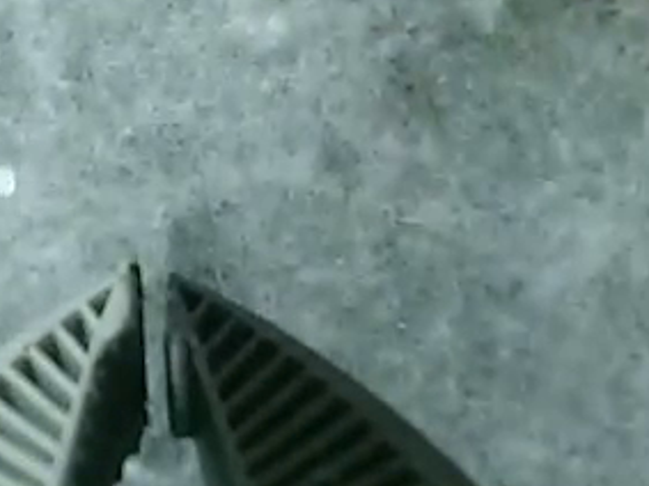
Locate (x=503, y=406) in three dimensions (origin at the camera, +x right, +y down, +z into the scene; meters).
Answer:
(0.026, 0.024, 0.156)

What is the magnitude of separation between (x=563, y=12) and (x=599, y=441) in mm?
68

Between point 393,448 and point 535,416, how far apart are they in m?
0.061

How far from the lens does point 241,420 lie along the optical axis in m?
0.108

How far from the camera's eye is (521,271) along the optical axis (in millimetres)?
161

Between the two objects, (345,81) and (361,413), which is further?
(345,81)

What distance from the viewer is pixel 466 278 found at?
6.29 inches

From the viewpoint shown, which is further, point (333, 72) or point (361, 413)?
point (333, 72)

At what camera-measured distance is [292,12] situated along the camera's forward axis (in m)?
0.166

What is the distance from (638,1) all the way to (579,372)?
6.3 centimetres

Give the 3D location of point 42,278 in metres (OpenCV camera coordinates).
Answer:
(-0.042, 0.005, 0.152)

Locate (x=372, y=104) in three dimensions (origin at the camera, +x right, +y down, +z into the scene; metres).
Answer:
(0.008, -0.022, 0.164)

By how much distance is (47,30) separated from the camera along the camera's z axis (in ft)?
0.524

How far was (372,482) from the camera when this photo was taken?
0.098 meters

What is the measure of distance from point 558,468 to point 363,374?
0.102 feet

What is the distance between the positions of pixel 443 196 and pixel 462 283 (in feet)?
0.045

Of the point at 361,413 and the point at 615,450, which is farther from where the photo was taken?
the point at 615,450

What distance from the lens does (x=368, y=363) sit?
15.5 centimetres

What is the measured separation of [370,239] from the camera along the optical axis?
0.159 meters

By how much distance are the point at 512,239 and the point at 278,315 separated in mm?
38

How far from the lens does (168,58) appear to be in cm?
16.1
